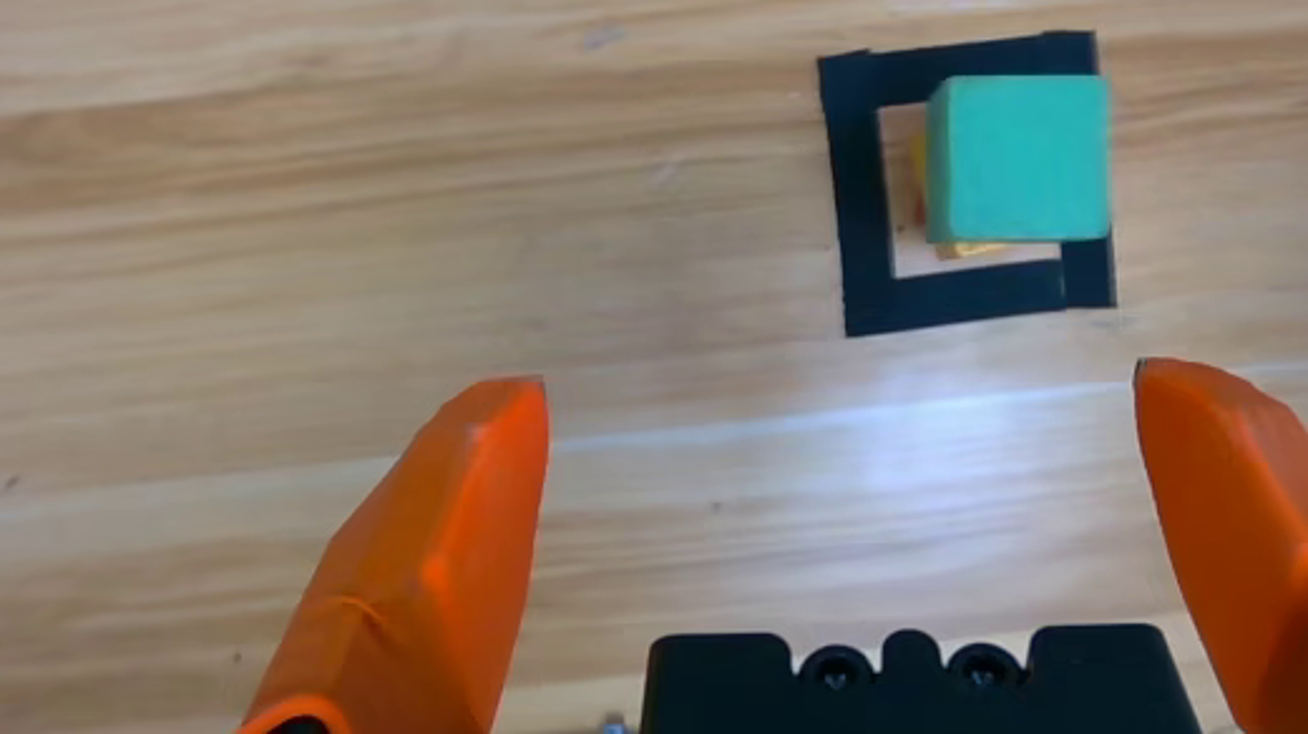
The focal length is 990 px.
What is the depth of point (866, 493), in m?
0.371
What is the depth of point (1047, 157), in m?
0.292
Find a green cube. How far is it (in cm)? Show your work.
Pixel: (1017, 147)
Edge pixels: (1017, 76), (1017, 240)
Span in pixels = 240 - 76 = 164 px
Physical span: about 4.8 cm
Depth = focal length * physical span / span in pixels = 990 * 4.8 / 164 = 29.0 cm
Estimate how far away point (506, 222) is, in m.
0.363
